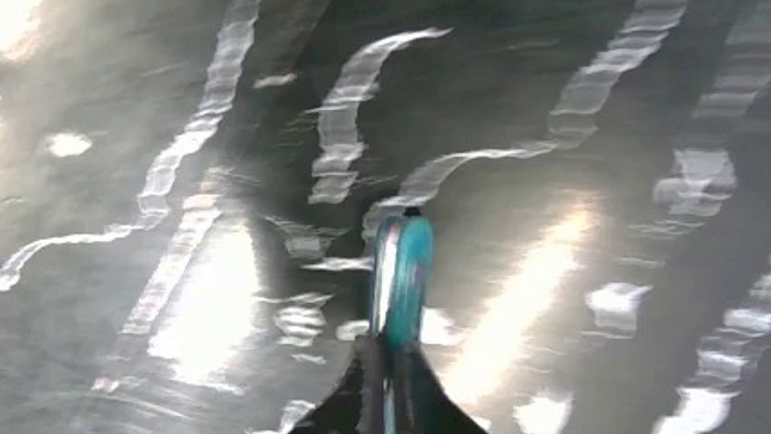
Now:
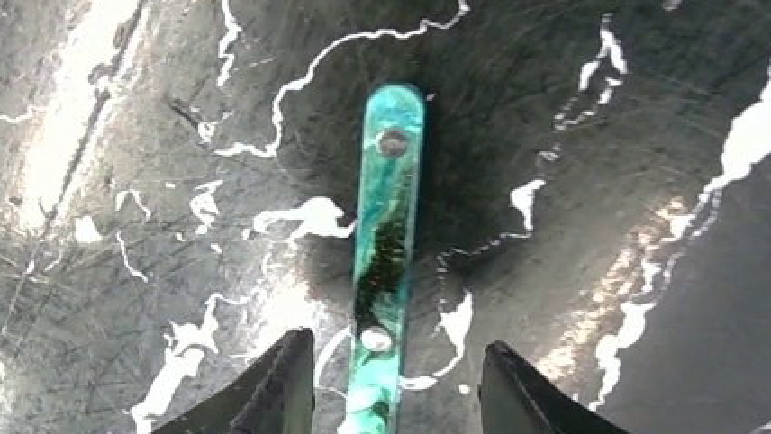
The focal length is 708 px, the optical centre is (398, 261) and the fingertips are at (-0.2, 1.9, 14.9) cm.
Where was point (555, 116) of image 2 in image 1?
[632, 225]
